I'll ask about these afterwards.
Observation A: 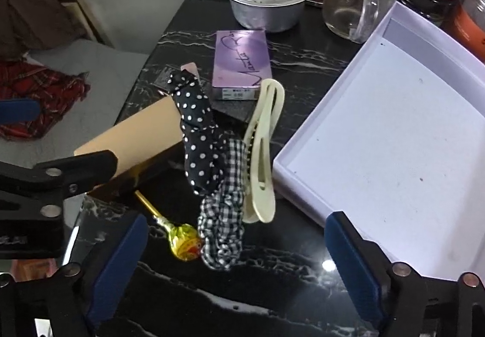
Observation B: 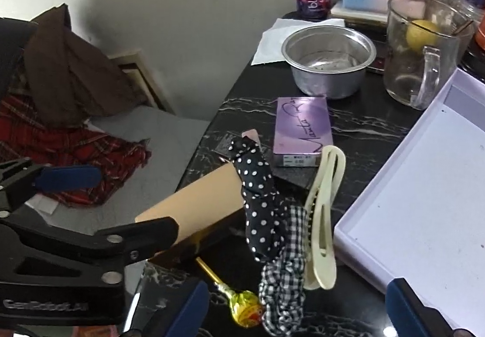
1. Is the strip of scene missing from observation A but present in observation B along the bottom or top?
top
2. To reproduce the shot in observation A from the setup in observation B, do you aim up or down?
down
